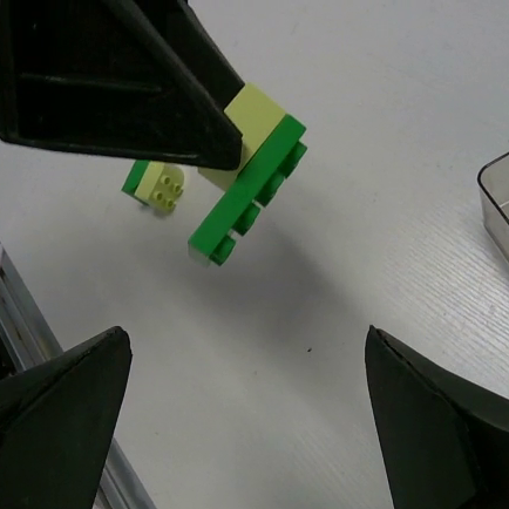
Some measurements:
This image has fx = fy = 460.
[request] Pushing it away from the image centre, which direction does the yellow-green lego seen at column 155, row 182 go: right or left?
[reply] Left.
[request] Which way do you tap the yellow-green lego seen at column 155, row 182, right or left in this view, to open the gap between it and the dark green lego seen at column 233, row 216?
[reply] Left.
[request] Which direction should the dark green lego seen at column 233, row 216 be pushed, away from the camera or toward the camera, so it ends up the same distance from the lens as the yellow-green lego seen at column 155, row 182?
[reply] Away from the camera.
